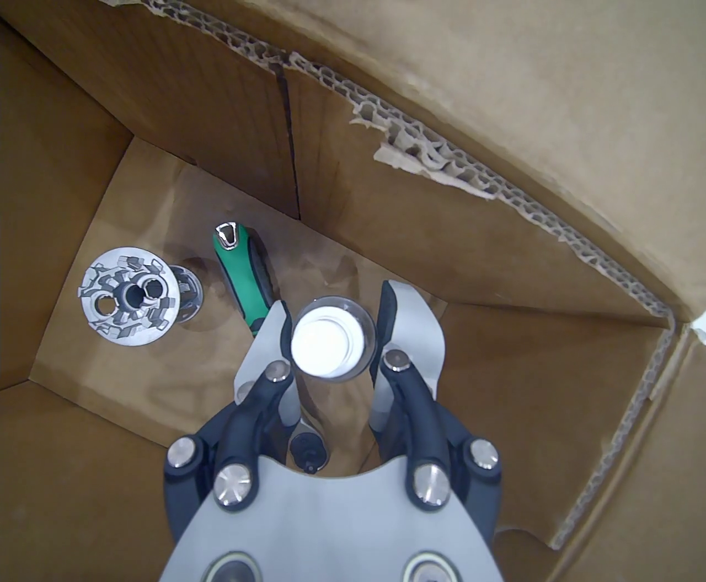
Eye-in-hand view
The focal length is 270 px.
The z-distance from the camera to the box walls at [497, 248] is 10 centimeters.
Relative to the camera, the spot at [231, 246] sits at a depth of 19 centimeters.
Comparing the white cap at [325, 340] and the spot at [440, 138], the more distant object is the white cap at [325, 340].
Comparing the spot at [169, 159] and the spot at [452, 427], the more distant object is the spot at [169, 159].
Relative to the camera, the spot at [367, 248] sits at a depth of 20 centimeters.
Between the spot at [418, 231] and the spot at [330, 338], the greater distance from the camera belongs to the spot at [418, 231].
